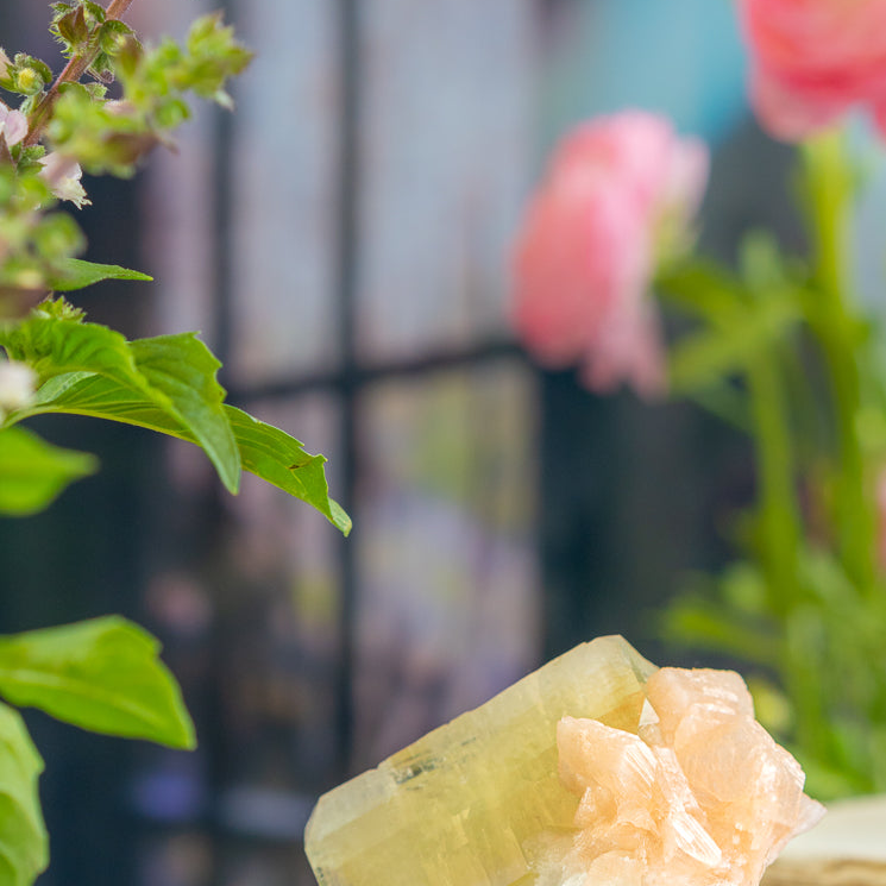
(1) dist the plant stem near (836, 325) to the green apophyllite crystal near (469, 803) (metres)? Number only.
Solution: 0.281
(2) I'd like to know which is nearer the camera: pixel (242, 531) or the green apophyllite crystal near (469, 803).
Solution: green apophyllite crystal near (469, 803)
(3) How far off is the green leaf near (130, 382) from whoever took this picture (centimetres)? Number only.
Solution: 26.9
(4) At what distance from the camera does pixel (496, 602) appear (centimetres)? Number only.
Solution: 65.0
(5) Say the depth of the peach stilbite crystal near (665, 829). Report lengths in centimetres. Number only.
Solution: 29.2
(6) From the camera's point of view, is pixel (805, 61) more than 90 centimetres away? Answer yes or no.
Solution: no
